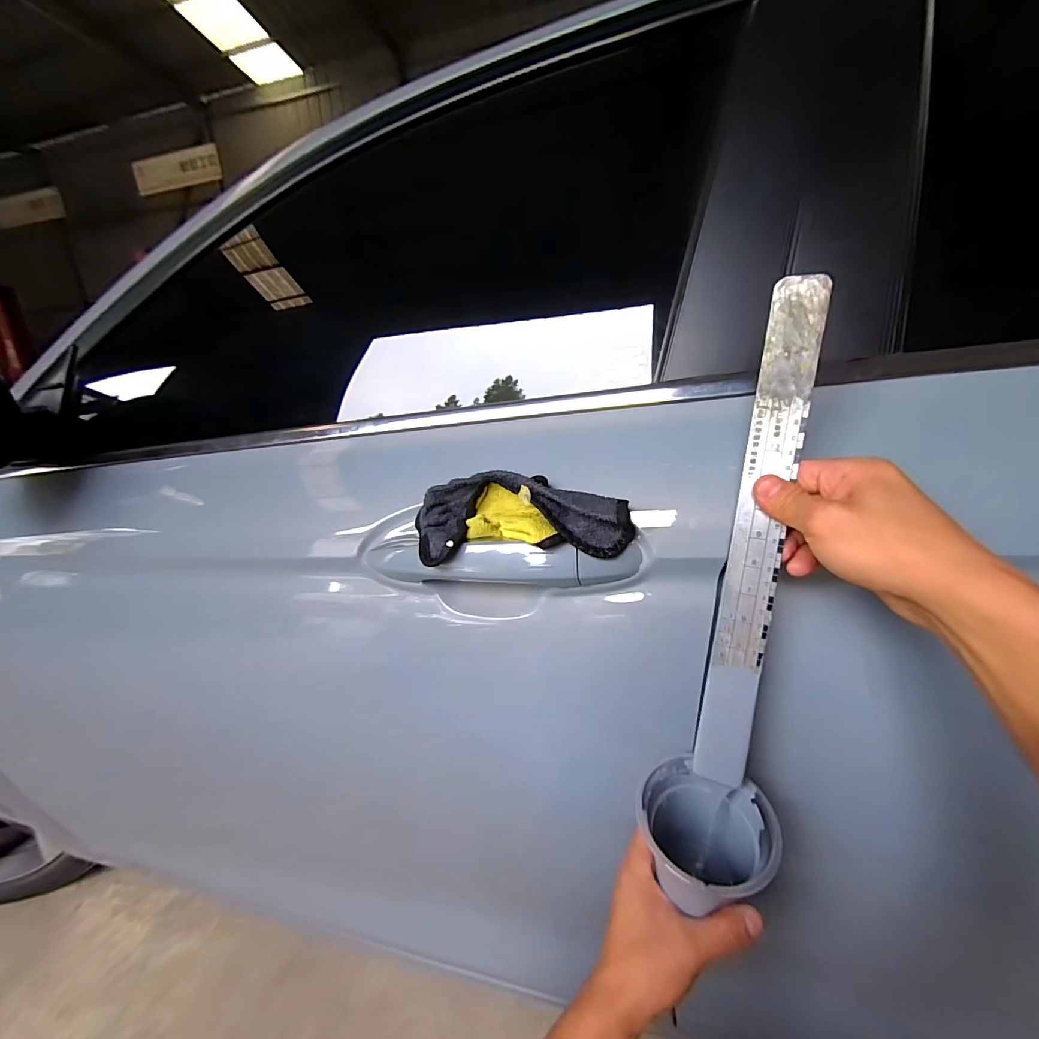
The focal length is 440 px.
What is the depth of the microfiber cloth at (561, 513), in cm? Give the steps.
Edges: (416, 522), (630, 513)
Actual span ≈ 17.9 cm
Span in pixels = √((630 − 416)² + (522 − 513)²) = 214 px
Distance from the camera = focal length × actual span ÷ span in pixels = 440 × 17.9 ÷ 214 = 36.8 cm
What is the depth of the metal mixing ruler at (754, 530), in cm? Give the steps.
Edges: (805, 273), (712, 780)
Actual span ≈ 35.4 cm
Span in pixels = √((805 − 712)² + (780 − 273)²) = 515 px
Distance from the camera = focal length × actual span ÷ span in pixels = 440 × 35.4 ÷ 515 = 30.2 cm
